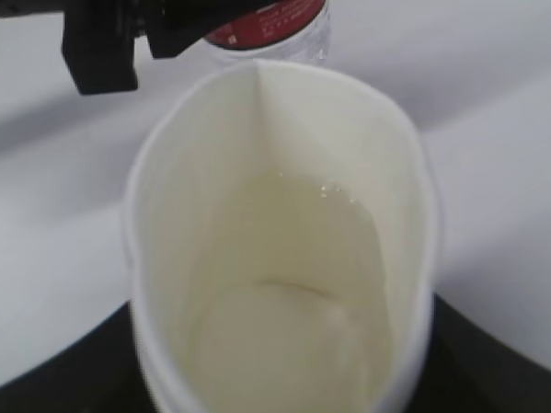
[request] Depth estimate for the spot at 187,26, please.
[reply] 21.2 centimetres.
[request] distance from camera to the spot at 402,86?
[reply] 33.4 centimetres.
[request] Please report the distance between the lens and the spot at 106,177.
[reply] 33.7 centimetres.
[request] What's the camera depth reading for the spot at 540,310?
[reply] 20.6 centimetres.
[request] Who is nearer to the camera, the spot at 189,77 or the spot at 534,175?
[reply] The spot at 534,175.
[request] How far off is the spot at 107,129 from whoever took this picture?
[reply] 38.2 centimetres.
